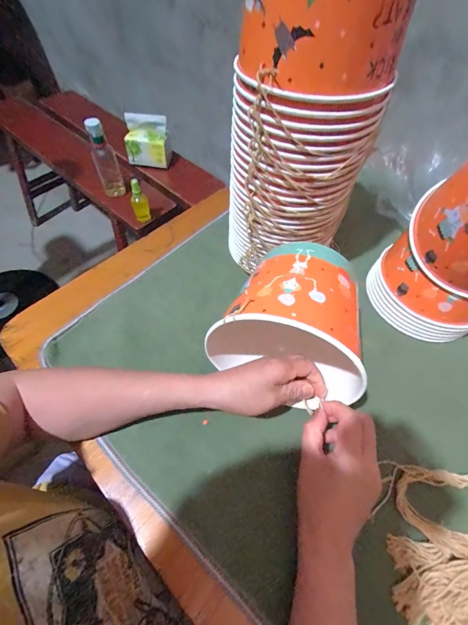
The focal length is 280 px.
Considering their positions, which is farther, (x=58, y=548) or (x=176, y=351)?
(x=176, y=351)

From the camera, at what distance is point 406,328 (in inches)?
16.55

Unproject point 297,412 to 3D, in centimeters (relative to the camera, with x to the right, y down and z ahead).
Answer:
(7.8, 12.3, 34.9)

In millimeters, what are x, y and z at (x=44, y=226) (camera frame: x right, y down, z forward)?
(-997, -454, 1493)

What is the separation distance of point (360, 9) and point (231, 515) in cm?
46.1

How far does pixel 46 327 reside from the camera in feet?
1.379

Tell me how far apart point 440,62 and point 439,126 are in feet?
0.380

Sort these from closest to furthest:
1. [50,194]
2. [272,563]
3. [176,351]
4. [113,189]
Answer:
[272,563], [176,351], [113,189], [50,194]

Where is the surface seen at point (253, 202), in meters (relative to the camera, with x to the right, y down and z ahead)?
(0.025, -0.138, 0.357)

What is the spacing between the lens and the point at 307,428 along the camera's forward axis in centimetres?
28.8

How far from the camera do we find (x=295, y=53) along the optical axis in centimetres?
23.4

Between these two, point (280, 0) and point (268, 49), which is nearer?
point (280, 0)

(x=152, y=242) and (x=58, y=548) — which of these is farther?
(x=152, y=242)

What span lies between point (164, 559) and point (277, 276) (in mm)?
303

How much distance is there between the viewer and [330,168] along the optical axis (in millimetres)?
305

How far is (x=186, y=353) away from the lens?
39.7 cm

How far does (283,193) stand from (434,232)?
0.176 meters

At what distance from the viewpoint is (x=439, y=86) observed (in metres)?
0.558

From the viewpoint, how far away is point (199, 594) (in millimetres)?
268

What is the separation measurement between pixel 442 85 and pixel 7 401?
871 mm

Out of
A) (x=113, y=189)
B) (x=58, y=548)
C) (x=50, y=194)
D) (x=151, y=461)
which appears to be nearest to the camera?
(x=58, y=548)

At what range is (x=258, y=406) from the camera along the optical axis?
29.8 cm

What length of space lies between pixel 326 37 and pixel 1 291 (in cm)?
140.1
